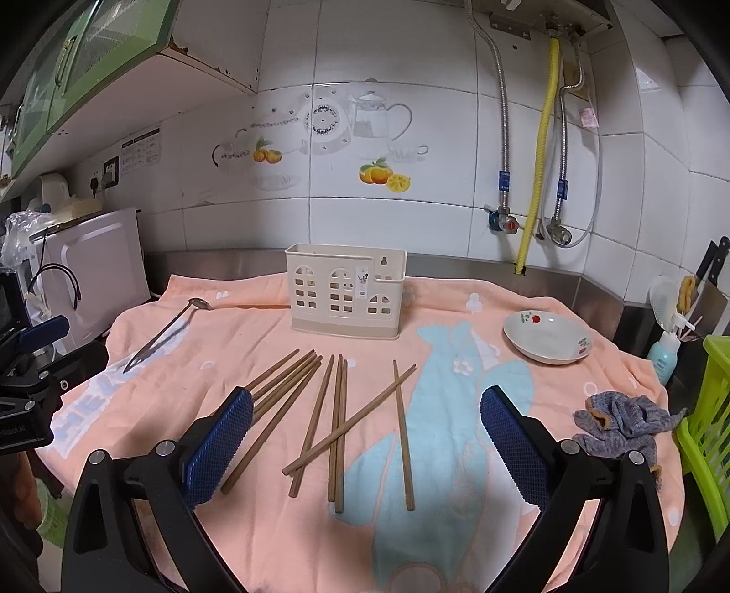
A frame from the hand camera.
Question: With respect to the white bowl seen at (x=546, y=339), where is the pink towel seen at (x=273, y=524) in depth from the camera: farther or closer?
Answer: Closer.

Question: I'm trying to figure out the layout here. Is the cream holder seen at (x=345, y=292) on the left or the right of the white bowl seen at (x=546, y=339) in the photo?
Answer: Left.

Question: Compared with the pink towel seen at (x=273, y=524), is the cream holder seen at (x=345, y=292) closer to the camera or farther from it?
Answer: Farther.

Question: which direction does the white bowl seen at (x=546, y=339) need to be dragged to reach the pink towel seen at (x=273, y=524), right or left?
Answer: Left.

